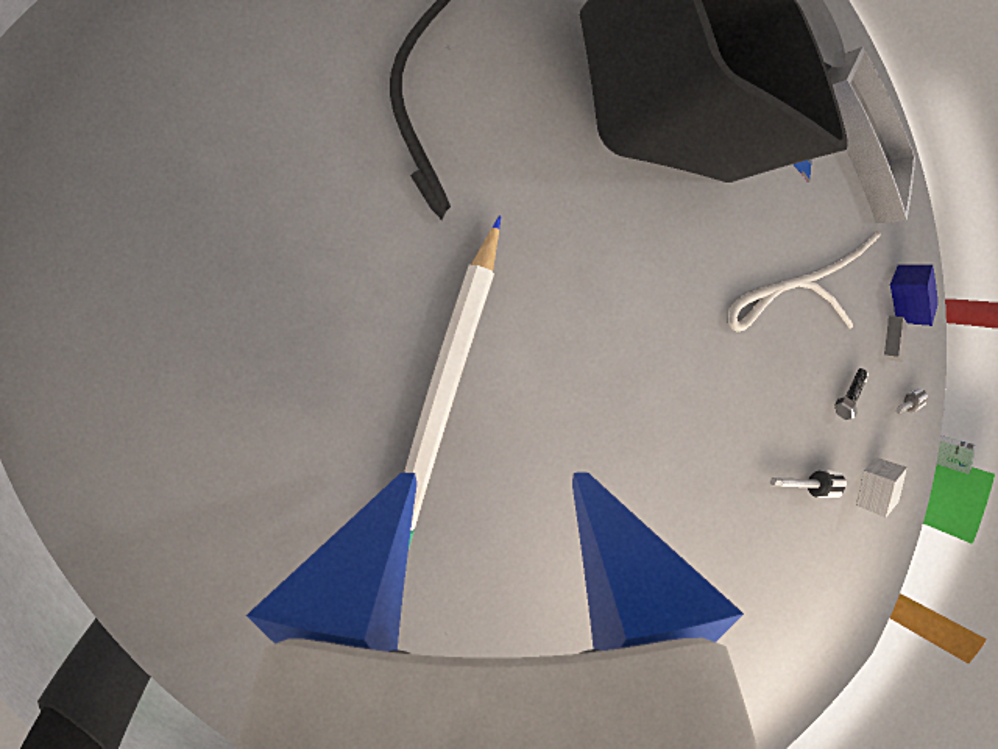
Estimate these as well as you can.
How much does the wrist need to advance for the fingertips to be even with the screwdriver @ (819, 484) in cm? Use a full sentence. Ignoring sideways offset, the screwdriver @ (819, 484) is ahead of the fingertips along the tool axis by 5.6cm.
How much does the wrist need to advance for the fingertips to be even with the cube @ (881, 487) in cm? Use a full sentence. Ignoring sideways offset, the cube @ (881, 487) is ahead of the fingertips along the tool axis by 6.5cm.
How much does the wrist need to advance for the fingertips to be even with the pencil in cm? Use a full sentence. Ignoring sideways offset, the pencil is ahead of the fingertips along the tool axis by 3.2cm.
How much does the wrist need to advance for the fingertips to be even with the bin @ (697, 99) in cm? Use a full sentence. Ignoring sideways offset, the bin @ (697, 99) is ahead of the fingertips along the tool axis by 3.9cm.
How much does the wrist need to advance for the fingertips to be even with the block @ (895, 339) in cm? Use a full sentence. Ignoring sideways offset, the block @ (895, 339) is ahead of the fingertips along the tool axis by 13.8cm.
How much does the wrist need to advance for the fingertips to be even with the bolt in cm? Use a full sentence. Ignoring sideways offset, the bolt is ahead of the fingertips along the tool axis by 8.7cm.
